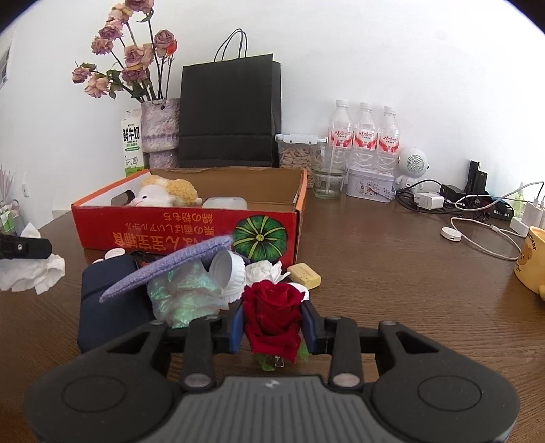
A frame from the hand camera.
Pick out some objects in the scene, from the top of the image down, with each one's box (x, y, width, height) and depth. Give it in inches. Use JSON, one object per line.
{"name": "black paper bag", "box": [179, 54, 102, 113], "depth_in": 21.3}
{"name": "plastic water bottle", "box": [327, 99, 26, 93], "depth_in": 22.1}
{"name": "plastic water bottle", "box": [349, 102, 28, 67], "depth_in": 22.0}
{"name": "plastic water bottle", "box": [376, 106, 23, 65], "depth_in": 21.5}
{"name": "glass cup", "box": [311, 145, 40, 54], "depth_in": 21.0}
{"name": "red cardboard box", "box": [72, 167, 235, 100], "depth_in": 10.0}
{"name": "plush toy", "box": [142, 175, 60, 32], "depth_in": 15.8}
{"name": "plush toy", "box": [128, 184, 48, 23], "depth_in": 13.1}
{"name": "purple cloth", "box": [99, 236, 134, 67], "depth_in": 5.8}
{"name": "dark blue case", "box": [77, 254, 77, 99], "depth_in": 6.2}
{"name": "iridescent plastic bag", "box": [147, 260, 81, 68], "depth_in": 6.9}
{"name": "yellow sponge", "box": [287, 263, 34, 27], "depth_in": 10.1}

